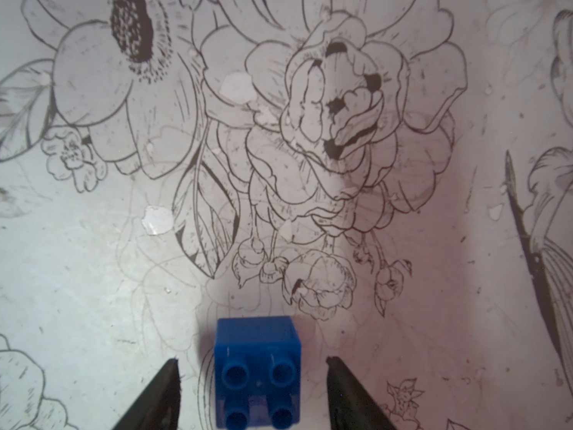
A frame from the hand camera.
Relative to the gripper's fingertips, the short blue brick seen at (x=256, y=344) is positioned 0 mm right, 12 mm up and 2 mm forward.
